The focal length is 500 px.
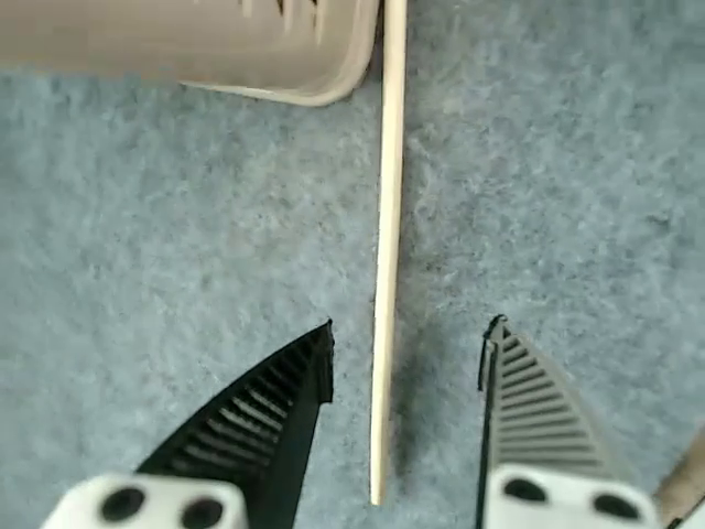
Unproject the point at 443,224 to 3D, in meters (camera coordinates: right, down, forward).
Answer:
(0.026, -0.012, 0.143)

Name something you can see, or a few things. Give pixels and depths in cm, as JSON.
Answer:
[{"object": "single chopstick", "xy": [386, 276], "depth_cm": 14.9}]

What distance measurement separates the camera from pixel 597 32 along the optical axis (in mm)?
118

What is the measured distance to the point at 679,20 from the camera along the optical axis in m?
0.112

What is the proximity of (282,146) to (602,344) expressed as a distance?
109mm

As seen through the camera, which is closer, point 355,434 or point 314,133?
point 314,133

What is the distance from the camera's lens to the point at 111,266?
19.0cm

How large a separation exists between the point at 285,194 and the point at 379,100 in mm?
41

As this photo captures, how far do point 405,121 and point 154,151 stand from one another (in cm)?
8.7

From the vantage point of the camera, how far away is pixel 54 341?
0.696 ft

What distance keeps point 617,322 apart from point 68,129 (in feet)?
0.620

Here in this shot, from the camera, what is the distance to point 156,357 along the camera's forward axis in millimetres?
195

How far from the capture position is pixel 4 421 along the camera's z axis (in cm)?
24.2

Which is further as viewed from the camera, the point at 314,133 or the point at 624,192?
the point at 314,133

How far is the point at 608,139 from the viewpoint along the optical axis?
0.406 feet

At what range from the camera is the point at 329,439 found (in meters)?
0.178

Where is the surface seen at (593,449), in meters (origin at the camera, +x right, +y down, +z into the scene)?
(0.040, 0.031, 0.083)

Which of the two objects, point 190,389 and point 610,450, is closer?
point 610,450
